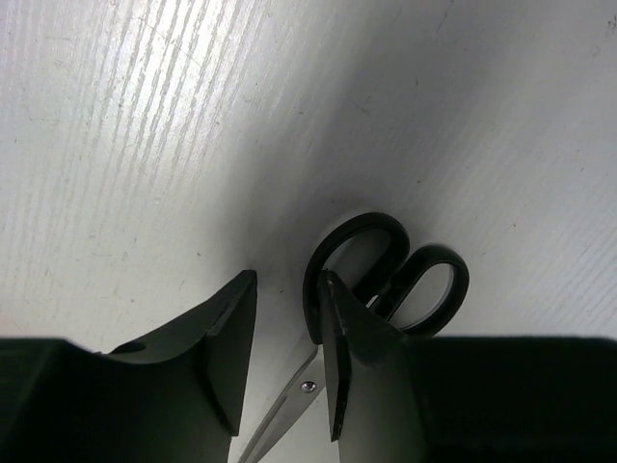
Is the scissors @ <386, 275> within a radius of 62 mm around the gripper fingertips? yes
